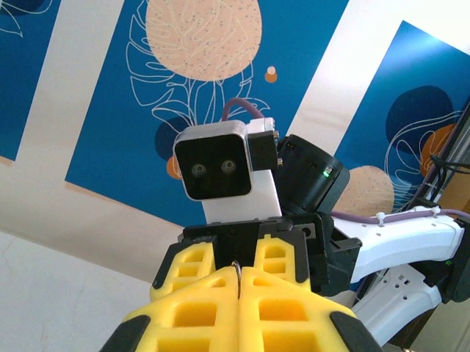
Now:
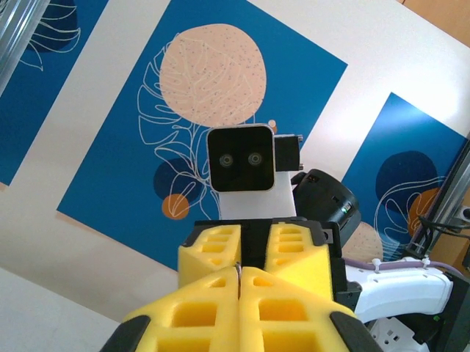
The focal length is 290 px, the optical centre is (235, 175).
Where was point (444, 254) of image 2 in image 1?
[459, 190]
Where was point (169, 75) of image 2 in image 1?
[156, 28]
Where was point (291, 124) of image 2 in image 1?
[292, 70]
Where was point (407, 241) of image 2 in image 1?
[420, 182]
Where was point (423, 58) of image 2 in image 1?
out of view
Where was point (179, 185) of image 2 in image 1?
hidden
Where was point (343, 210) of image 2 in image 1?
moved
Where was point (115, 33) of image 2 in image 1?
out of view
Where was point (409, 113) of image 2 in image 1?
[423, 43]
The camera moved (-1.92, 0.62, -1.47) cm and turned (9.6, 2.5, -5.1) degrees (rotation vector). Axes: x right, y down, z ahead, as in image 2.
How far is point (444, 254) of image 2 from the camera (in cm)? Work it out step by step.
Match in image 1: (459, 190)
Lens distortion: small
Corrected for the turn = (459, 190) rotated by (-9.6, -2.5, 5.1) degrees = (441, 258)
Shift in y = 258 - 254 = 4 px, too small to triangulate
Depth ≈ 67.8 cm
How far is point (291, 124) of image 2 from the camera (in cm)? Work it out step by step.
Match in image 1: (292, 70)
Lens distortion: small
Corrected for the turn = (292, 70) rotated by (-9.6, -2.5, 5.1) degrees = (283, 127)
Shift in x = 283 - 291 = -8 px, too small to triangulate
Depth ≈ 67.0 cm
